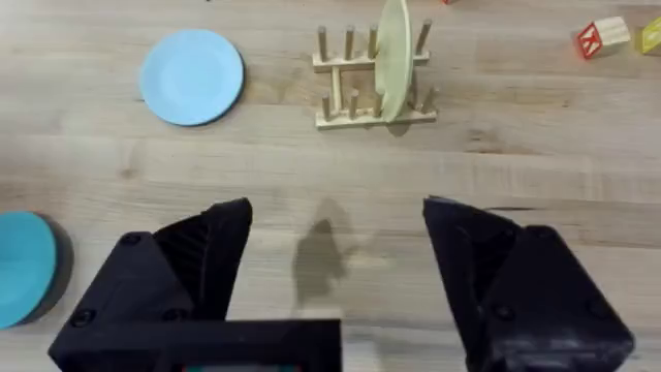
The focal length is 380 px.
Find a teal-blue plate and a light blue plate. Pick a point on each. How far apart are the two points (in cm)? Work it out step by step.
Teal-blue plate: at (21, 268), depth ≈ 38.4 cm
Light blue plate: at (193, 74), depth ≈ 42.2 cm
Offset across the image ≈ 26.3 cm
Depth offset = 42.2 − 38.4 = 3.8 cm
Straight-line distance = √(offset across the image² + depth offset²) = √(26.3² + 3.8²) = 26.6 cm
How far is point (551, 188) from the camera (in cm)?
38.9
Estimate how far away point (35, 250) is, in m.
0.39
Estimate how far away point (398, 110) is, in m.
0.33
